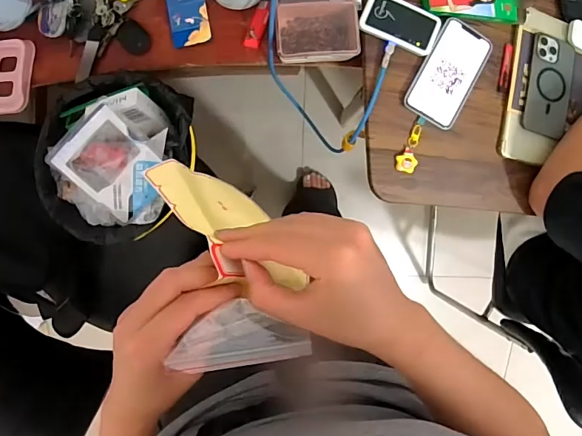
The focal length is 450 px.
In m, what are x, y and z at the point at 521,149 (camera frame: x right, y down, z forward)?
(0.344, -0.119, 0.621)

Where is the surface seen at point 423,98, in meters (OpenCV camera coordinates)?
(0.179, -0.173, 0.597)

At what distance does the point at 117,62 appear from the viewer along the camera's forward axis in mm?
630

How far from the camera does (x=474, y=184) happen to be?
2.089 feet

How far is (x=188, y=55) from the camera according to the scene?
0.637m

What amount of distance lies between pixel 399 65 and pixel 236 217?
0.365 m

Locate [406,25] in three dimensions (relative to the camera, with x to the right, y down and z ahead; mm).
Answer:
(152, -271, 569)

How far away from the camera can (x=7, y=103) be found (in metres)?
0.627

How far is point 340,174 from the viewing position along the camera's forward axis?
1.542 metres

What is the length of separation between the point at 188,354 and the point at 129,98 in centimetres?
41.3

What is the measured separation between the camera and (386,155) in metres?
0.622

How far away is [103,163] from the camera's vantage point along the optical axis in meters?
0.626

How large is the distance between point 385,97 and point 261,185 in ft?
2.525

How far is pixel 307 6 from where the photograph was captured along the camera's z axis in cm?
62.6

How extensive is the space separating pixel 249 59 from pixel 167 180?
1.248 ft

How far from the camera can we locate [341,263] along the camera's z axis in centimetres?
24.7
